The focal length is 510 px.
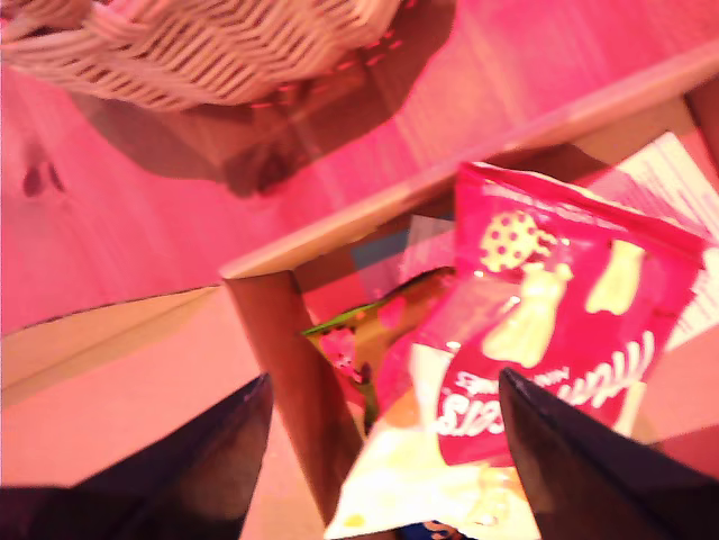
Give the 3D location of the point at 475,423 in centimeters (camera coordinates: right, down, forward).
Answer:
(3.8, 5.2, 18.0)

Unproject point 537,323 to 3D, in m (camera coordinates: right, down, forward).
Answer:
(0.059, 0.016, 0.175)

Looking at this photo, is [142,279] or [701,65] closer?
[701,65]

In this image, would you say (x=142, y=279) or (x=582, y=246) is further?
(x=142, y=279)

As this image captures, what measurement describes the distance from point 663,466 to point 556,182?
0.113 metres

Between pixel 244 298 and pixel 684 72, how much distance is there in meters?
0.171

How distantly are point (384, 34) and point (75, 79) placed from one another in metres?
0.135

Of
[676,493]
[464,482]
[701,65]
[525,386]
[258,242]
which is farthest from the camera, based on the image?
[258,242]

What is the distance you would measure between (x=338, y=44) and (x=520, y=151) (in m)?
0.089

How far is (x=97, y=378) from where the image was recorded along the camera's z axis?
8.44 inches

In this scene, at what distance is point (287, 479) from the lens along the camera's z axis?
0.205 meters

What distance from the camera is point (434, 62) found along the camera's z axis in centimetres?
23.7

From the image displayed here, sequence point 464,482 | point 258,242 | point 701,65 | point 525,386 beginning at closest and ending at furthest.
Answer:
point 525,386, point 701,65, point 464,482, point 258,242

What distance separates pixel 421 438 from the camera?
0.180 meters

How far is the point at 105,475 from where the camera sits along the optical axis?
8.3cm

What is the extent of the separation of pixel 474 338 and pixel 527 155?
0.080m

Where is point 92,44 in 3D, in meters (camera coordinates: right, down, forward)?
(-0.084, -0.071, 0.156)

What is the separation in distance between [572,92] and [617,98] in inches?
2.83

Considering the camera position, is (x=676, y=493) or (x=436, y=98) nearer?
(x=676, y=493)

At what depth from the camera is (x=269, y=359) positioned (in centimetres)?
20.8

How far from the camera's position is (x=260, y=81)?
8.42 inches

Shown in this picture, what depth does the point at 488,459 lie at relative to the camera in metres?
0.196

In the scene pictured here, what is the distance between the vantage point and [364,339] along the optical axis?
0.727 ft
